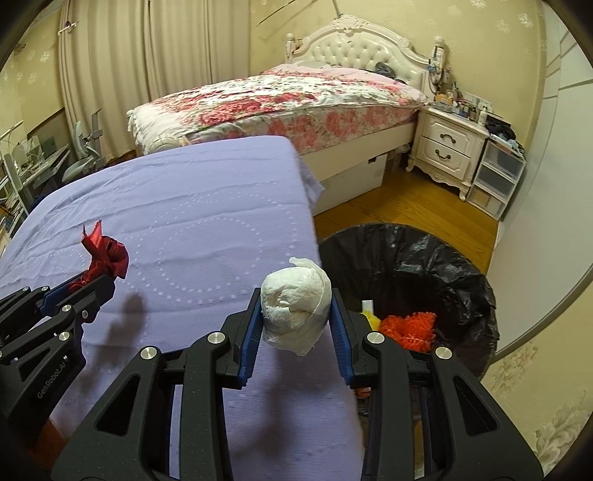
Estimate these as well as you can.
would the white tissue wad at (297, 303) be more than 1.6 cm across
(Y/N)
Y.

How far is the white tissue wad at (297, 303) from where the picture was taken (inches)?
Roughly 3.7 in.

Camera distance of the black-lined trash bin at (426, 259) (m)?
Roughly 0.300 m.

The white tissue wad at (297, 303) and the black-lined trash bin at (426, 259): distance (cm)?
Roughly 28.0 cm.

